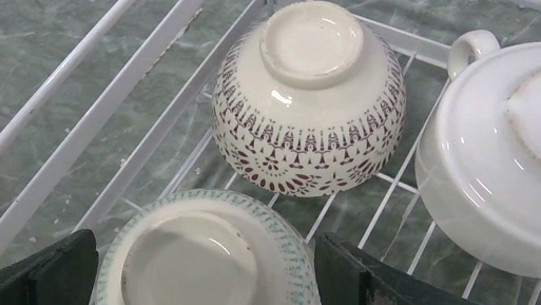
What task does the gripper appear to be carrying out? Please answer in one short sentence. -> The gripper appears to be picking up or setting down a piece of crockery on a wire rack.
How wide is the brown-patterned bowl at (308, 109) from the gripper's point of view? -> About 103 millimetres
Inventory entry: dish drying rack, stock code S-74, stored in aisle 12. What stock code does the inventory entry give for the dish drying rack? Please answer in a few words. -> Stock code S-74.
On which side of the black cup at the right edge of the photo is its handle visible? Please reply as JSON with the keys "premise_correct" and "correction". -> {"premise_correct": false, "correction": "The cup at the right edge is white, not black; its handle is visible at its upper left."}
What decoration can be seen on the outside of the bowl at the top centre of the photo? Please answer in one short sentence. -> It has a brown pattern of repeated ornamental motifs on a pale background.
